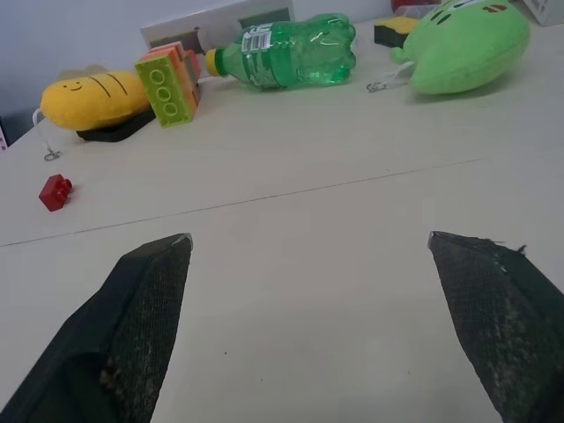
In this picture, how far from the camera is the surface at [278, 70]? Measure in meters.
0.351 meters

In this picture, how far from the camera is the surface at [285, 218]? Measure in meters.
0.210 meters

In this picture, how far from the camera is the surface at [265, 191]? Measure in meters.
0.236 meters

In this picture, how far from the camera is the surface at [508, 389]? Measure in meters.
0.067 meters

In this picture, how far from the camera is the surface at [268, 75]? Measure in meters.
0.354 meters

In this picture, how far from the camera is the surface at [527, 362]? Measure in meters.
0.061 meters

